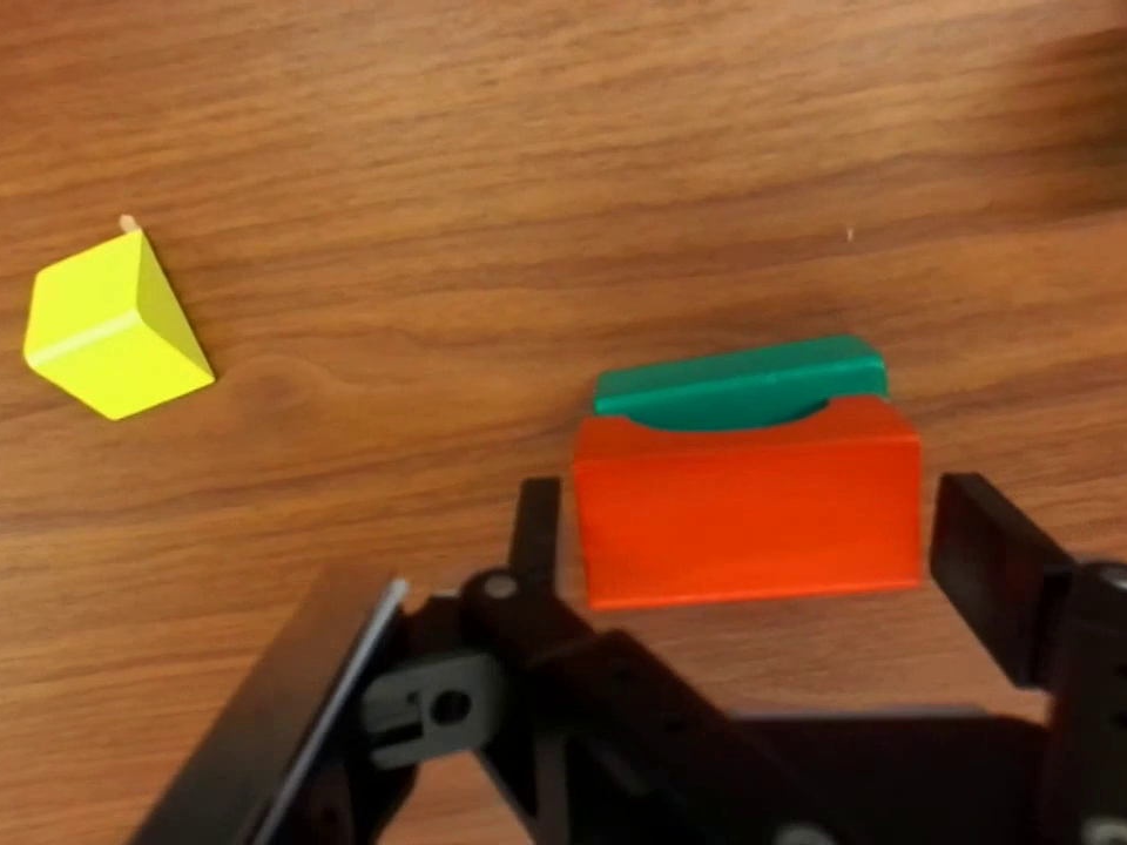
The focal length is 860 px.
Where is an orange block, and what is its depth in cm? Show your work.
Location: (766, 512)
Endpoints: (578, 513), (920, 489)
Size in the image = √((920 − 578)² + (513 − 489)²) = 343 px
True size ≈ 6.2 cm
Depth = focal length × true size ÷ size in the image = 860 × 6.2 ÷ 343 = 15.5 cm
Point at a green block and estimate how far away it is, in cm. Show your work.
Location: (755, 389)
Endpoints: (595, 413), (884, 368)
Size in the image = √((884 − 595)² + (413 − 368)²) = 292 px
True size ≈ 5.9 cm
Depth = focal length × true size ÷ size in the image = 860 × 5.9 ÷ 292 = 17.4 cm
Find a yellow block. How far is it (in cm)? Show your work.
Location: (113, 347)
Endpoints: (67, 259), (140, 410)
Size in the image = √((140 − 67)² + (410 − 259)²) = 168 px
True size ≈ 3.8 cm
Depth = focal length × true size ÷ size in the image = 860 × 3.8 ÷ 168 = 19.5 cm
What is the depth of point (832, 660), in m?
0.222
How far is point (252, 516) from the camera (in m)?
0.220
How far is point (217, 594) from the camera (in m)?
0.226
